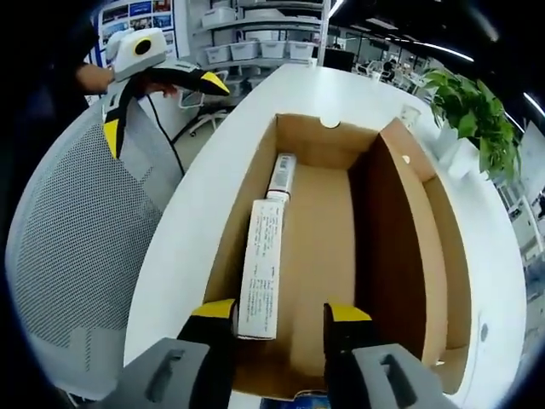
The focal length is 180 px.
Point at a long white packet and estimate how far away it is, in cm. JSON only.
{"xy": [261, 268], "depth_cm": 13.1}
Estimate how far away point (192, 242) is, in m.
0.21
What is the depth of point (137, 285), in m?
0.17
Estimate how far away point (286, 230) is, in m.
0.22
